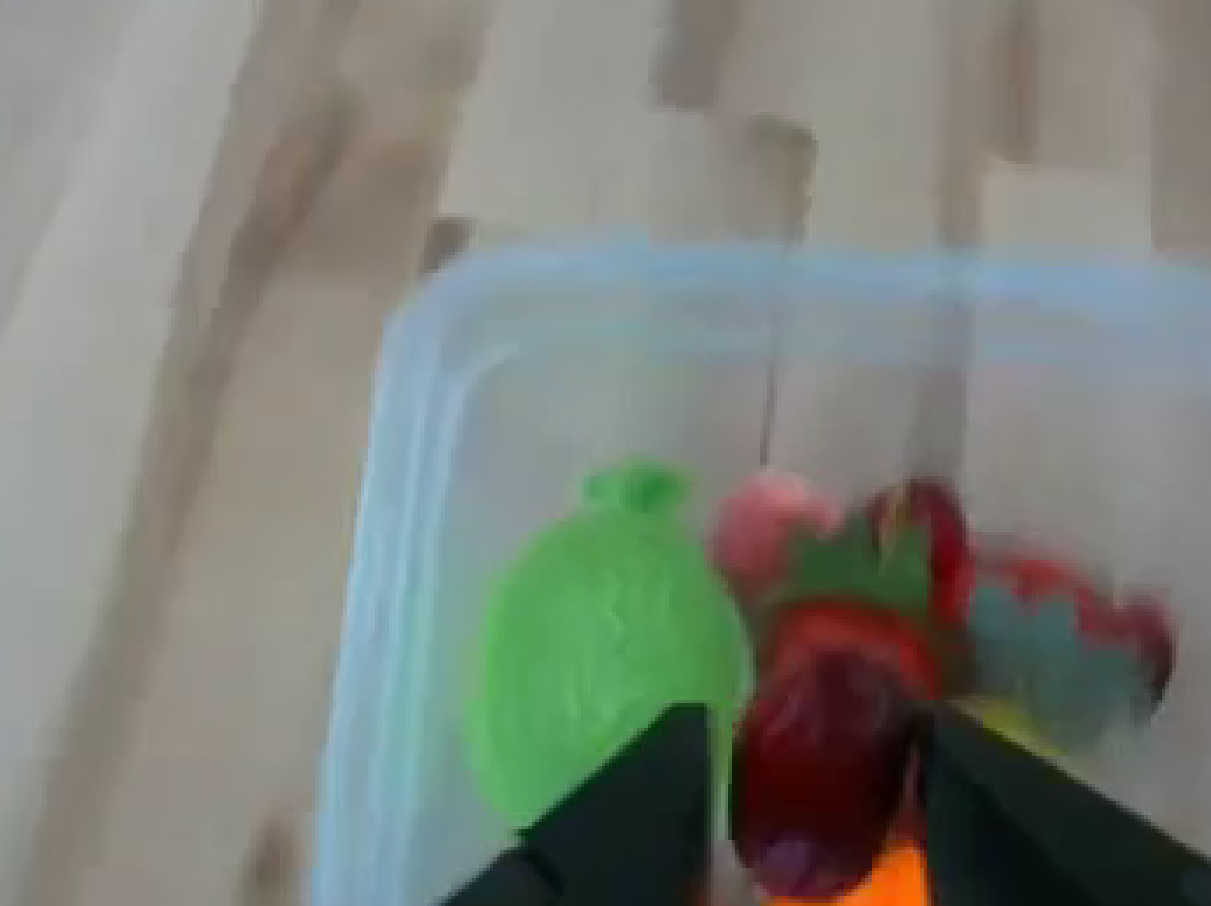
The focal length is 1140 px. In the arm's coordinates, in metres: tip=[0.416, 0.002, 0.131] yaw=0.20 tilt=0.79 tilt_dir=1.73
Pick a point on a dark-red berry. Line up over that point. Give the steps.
Dark-red berry: at (817, 757)
Going straight down, the gripper lands at: (818, 758)
Error right in the image ≈ -0.002 m
Error up in the image ≈ -0.003 m
Image right, in the arm's axes = (cos(yaw), sin(yaw)) = (cos(0.20), sin(0.20)) = (0.980, 0.199)
Image up, in the arm's axes = (-sin(yaw), cos(yaw)) = (-0.199, 0.980)
Move = error right × image right + error up × image up = -0.002 × (0.980, 0.199) + (-0.003) × (-0.199, 0.980) = (-0.001, -0.003) m
New position = tip + move = (0.416, 0.002) + (-0.001, -0.003) = (0.415, -0.001) m
Distance to move = √((-0.001)² + (-0.003)²) = 0.003 m
Lined up to begin with (within 0.02 m)? 0.003 < 0.02, so yes
